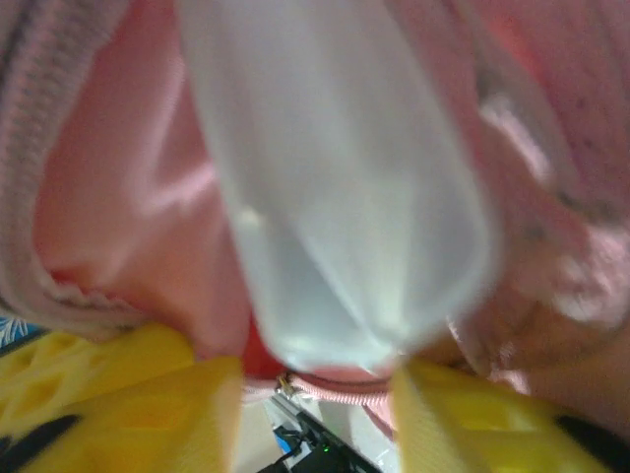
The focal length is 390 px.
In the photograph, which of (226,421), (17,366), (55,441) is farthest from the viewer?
(17,366)

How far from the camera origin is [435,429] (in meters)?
0.06

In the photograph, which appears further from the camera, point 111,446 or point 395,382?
point 395,382

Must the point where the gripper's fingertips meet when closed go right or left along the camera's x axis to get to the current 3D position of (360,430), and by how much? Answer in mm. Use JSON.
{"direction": "right", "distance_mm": 55}

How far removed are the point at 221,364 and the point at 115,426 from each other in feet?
0.09

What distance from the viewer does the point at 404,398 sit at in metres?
0.08

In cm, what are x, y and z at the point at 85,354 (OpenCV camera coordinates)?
(-5.6, 2.9, 9.4)

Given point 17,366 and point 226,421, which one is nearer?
point 226,421

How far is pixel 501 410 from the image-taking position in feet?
0.22

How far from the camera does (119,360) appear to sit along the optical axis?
0.09 meters

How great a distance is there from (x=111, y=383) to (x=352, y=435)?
0.45 metres

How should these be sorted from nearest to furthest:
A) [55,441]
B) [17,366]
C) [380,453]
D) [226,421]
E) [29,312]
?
1. [55,441]
2. [226,421]
3. [17,366]
4. [29,312]
5. [380,453]

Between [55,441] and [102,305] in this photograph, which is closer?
[55,441]

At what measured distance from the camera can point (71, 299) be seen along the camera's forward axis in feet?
0.43

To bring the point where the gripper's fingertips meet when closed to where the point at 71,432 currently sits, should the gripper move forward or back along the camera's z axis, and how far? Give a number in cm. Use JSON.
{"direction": "back", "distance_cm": 3.5}

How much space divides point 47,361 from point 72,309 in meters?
0.04

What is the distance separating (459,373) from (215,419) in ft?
0.16

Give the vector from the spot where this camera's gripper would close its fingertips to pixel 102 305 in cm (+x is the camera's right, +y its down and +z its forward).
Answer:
(-7.5, -0.9, 4.0)

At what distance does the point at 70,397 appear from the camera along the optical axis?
0.273 ft

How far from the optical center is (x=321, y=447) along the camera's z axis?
1.734 feet

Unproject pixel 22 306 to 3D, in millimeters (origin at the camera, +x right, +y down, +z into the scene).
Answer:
(-93, 23, 122)

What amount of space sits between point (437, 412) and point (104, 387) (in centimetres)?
6.8

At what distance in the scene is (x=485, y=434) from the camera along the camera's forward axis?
0.197 ft

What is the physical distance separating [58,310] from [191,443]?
0.10 meters

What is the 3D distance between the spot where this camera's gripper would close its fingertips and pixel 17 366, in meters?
0.08

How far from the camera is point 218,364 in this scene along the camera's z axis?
84 mm

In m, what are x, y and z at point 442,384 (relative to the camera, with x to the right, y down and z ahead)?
(0.026, 0.029, 0.075)
